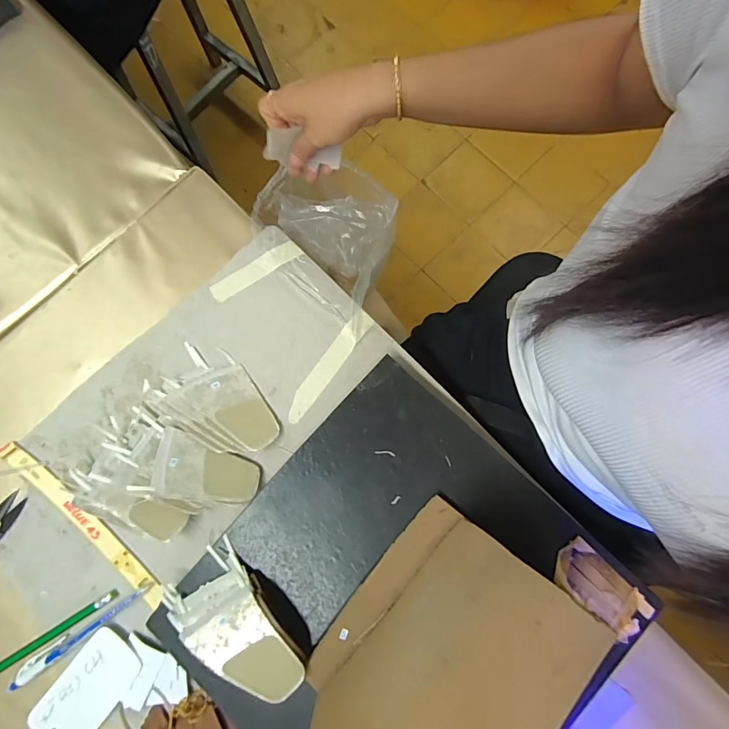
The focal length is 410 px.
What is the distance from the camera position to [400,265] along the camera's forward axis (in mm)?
1173

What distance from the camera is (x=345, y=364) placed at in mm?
397

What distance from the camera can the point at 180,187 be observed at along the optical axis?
42.3 cm

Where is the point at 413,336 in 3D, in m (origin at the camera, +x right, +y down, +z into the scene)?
(0.063, -0.036, 0.526)

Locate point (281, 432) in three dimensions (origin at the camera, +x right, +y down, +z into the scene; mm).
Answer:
(-77, 64, 387)

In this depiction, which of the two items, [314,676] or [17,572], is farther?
[17,572]

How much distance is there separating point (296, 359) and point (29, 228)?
0.32 meters

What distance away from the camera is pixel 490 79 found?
33.1 cm

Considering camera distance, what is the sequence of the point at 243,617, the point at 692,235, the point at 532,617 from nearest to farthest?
the point at 692,235
the point at 532,617
the point at 243,617

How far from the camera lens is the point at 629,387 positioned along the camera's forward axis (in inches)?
8.17

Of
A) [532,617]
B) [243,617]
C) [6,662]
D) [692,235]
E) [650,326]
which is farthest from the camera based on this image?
[6,662]

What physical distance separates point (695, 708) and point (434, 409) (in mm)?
323

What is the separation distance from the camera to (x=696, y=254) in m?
0.16

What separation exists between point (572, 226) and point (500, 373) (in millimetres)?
1029

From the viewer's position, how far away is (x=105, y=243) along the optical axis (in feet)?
1.40

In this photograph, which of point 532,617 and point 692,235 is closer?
point 692,235

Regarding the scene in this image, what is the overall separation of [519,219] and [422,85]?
1008 millimetres

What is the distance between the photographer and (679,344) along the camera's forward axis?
0.18 metres

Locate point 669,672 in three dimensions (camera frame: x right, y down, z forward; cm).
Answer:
(25.6, 25.8, 34.7)

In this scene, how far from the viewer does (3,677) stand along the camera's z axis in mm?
348

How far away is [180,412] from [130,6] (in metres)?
0.82

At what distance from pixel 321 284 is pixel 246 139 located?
1.11 m

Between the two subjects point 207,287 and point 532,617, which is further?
point 207,287
